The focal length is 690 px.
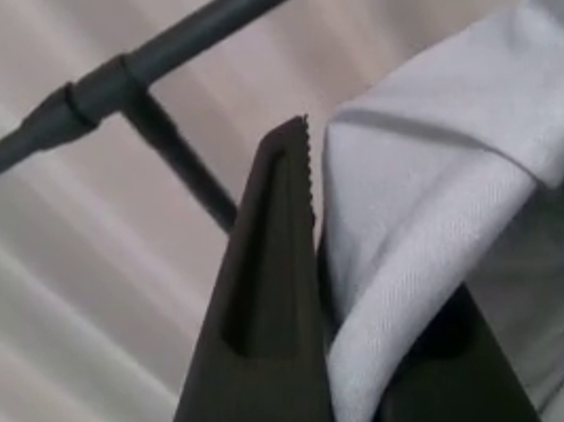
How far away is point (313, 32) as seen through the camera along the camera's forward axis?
111.2 centimetres

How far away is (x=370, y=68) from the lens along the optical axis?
3.769ft

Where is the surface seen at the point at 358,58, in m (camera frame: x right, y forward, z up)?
(0.128, 1.141, 0.259)

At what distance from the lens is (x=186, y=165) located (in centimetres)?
48.5

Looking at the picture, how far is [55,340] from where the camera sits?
1469mm

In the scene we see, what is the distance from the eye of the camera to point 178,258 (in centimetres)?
138.3

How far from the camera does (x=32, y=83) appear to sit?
1111 mm

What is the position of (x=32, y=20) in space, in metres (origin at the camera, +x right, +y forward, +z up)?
(-0.392, 1.041, 0.301)

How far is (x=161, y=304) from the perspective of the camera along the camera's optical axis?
1450mm

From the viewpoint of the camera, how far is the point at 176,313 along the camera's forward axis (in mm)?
1464

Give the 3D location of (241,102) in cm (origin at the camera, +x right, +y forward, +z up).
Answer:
(-7.0, 118.5, 19.1)

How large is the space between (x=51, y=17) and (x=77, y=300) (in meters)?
0.621

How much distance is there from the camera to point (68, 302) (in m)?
1.417
